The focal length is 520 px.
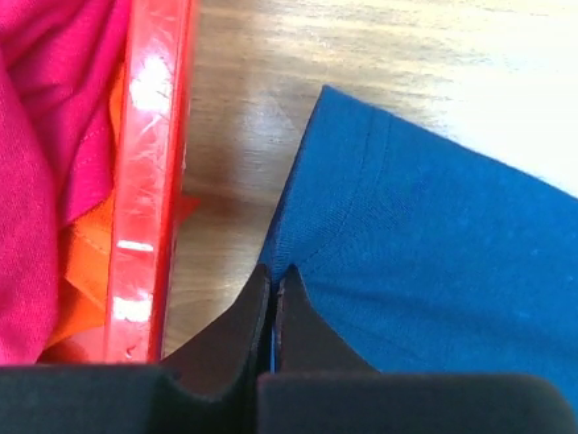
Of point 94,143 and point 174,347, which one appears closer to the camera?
point 94,143

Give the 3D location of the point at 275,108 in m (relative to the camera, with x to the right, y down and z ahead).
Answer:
(-0.005, -0.041, 0.195)

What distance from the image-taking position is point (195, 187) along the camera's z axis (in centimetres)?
20.2

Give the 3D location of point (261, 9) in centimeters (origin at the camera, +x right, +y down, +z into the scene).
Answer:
(-1.0, -7.5, 18.7)

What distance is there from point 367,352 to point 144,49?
14.6 centimetres

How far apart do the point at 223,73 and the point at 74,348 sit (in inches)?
5.02

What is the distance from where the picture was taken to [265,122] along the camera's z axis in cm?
19.6

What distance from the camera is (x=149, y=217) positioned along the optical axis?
0.404ft

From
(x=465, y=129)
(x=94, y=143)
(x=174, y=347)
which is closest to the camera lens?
(x=94, y=143)

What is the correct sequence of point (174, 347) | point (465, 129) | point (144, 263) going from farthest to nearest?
point (174, 347)
point (465, 129)
point (144, 263)

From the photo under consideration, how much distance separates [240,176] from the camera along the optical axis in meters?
0.201

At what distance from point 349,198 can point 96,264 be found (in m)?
0.094

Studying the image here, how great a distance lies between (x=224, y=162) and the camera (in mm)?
200

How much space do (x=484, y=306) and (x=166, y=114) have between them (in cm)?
15.4

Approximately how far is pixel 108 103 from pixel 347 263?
0.103 metres

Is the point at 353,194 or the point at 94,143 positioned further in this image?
the point at 353,194

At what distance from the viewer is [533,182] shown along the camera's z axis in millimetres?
198

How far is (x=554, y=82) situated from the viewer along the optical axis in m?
0.189

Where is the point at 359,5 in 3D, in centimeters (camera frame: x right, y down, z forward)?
(2.6, -7.7, 18.6)

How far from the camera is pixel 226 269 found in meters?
0.209

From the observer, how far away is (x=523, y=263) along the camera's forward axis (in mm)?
206

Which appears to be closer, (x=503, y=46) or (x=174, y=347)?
(x=503, y=46)

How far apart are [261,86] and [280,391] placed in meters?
0.172
